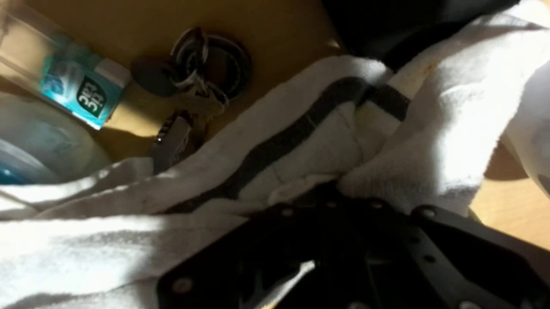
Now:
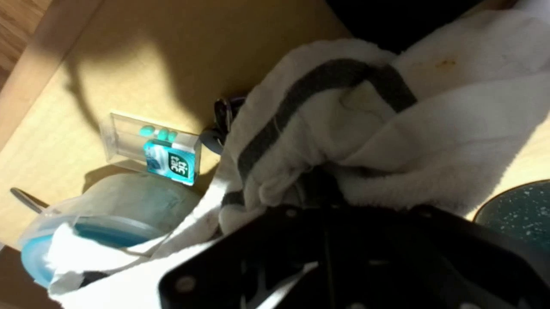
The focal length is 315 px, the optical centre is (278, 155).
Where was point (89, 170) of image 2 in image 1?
out of view
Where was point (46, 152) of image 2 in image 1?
out of view
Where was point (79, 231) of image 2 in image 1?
out of view
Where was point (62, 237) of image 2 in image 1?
out of view
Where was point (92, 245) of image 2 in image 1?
out of view
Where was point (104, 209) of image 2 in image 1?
out of view
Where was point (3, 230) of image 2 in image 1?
out of view
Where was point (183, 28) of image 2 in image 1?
out of view
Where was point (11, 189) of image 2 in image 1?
out of view
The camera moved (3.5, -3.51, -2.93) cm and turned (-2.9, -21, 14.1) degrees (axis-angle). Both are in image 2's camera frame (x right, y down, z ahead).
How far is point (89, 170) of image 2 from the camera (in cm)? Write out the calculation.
In image 1: out of view, so can't triangulate
Depth by eye ≈ 29.5 cm
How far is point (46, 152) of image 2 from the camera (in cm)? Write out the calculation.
In image 1: out of view, so can't triangulate
Depth by eye ≈ 28.6 cm
